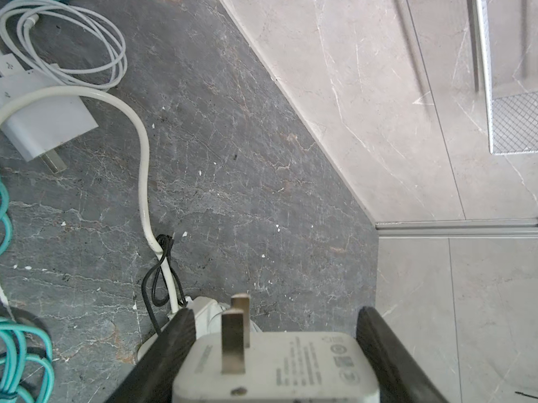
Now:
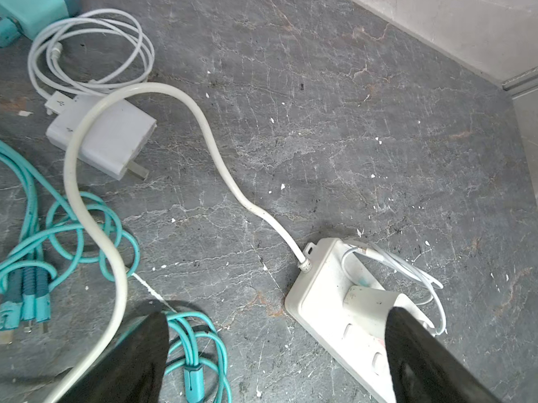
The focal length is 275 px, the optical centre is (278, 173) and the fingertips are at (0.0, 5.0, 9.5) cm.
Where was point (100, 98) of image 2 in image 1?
[57, 84]
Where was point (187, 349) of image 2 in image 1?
[9, 371]
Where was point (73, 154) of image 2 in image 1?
[0, 119]
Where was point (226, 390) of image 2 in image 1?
out of view
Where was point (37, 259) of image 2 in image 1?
out of view
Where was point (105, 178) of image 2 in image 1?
[12, 153]
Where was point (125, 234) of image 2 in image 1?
[4, 218]
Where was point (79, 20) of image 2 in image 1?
[68, 8]
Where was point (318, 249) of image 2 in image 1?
[193, 305]
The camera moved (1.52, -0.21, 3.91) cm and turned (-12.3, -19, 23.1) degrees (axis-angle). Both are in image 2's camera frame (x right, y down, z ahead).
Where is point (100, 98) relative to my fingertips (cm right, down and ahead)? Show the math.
Match in image 1: (57, 84)
Lens distortion: small
Corrected for the turn = (57, 84) rotated by (12.3, 19, -23.1) degrees = (146, 107)
Shift in x = 146 − 100 = 46 px
Pixels from centre = 146 − 278 = -132 px
Depth = (focal length × move right − pixels from centre × move ahead) / shift = (275 × 1.52 − (-132) × 3.91) / 46 = (418 − (-516.12)) / 46 = 934.12 / 46 = 20.3 cm
Right of the camera ≈ -13.1 cm
Down from the camera ≈ -5.2 cm
From the fingertips = (right, down, depth) − fingertips = (-13.1, -5.2, 20.3) − (0.0, 5.0, 9.5) = (-13.1, -10.2, 10.8) cm
Between the fingers? no
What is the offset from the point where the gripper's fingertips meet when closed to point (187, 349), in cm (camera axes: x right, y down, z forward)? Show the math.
Match in image 1: (9, 371)
Lens distortion: small, but non-square pixels can throw off triangulation
Depth ≈ 20.5 cm
Right of the camera ≈ -6.8 cm
Down from the camera ≈ 12.3 cm
From the fingertips = (right, down, depth) − fingertips = (-6.8, 12.3, 20.5) − (0.0, 5.0, 9.5) = (-6.8, 7.3, 11.0) cm
Between the fingers? no
